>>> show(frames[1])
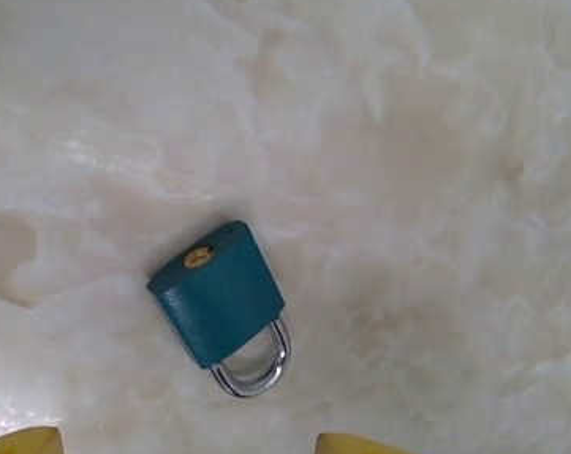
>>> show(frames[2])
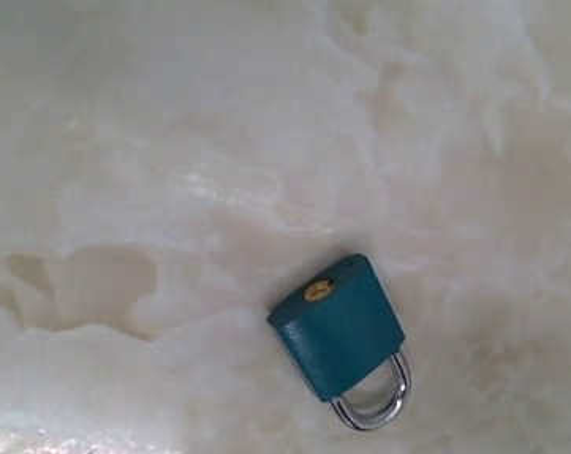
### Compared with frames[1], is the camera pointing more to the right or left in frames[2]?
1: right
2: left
2

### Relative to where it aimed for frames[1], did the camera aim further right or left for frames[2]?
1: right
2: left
2

